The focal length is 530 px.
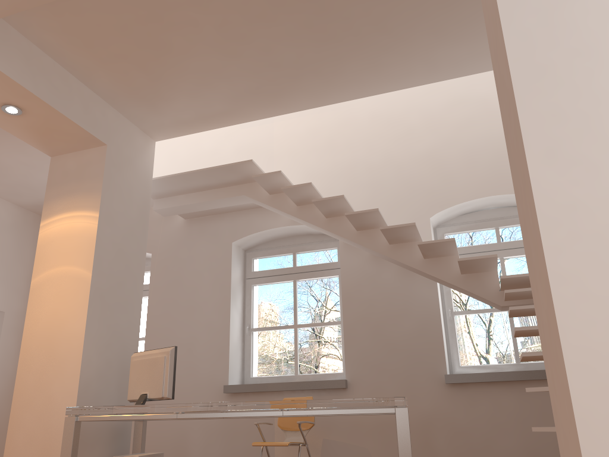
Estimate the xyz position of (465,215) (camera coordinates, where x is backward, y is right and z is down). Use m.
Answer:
(-5.77, 1.77, -0.14)

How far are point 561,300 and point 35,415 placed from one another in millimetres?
4083

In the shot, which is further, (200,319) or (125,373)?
(200,319)

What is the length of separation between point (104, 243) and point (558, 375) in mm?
3969

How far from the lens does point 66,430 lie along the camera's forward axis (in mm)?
3462

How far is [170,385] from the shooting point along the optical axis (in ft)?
12.4

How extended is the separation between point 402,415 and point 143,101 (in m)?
3.48

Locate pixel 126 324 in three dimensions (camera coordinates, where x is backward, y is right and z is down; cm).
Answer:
(-465, -157, 84)

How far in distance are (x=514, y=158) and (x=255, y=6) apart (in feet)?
8.71

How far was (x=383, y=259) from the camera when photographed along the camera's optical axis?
16.7 ft

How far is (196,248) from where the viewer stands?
636 centimetres

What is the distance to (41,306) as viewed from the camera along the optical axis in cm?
439

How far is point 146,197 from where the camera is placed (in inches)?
204

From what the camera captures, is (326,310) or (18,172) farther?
(326,310)

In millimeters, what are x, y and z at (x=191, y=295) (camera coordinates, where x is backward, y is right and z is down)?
(-6175, -1320, 783)

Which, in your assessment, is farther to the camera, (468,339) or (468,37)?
(468,339)

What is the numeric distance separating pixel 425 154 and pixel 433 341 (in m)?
2.01

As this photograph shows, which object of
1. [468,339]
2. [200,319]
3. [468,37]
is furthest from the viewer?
[468,339]

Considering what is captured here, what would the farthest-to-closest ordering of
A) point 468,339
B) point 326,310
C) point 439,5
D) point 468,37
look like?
1. point 326,310
2. point 468,339
3. point 468,37
4. point 439,5

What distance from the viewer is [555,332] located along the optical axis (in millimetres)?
1284

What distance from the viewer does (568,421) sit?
127 cm

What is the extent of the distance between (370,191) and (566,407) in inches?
183

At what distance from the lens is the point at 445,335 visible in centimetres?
543
